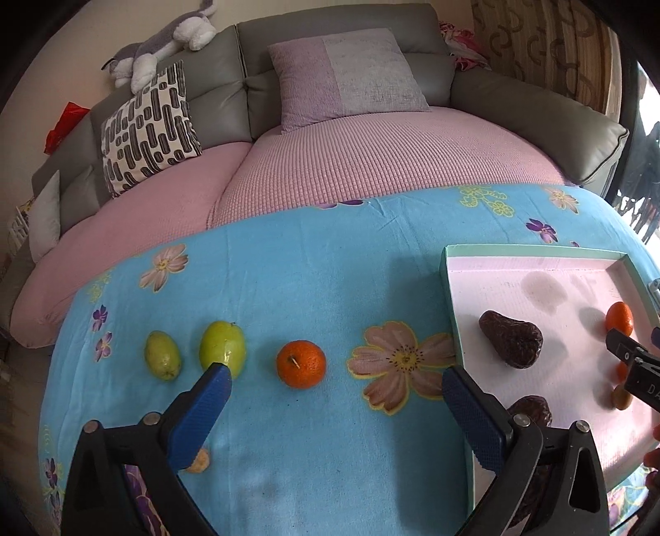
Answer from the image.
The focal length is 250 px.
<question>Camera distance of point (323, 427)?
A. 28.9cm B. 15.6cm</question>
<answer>B</answer>
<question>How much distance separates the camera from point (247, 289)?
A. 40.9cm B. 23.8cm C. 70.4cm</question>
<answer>B</answer>
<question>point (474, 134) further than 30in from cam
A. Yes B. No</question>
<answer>B</answer>
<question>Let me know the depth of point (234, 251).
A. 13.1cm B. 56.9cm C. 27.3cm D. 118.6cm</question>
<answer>C</answer>
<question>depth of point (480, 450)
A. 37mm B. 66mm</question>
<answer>B</answer>
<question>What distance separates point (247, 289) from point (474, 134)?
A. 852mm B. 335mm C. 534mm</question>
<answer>C</answer>
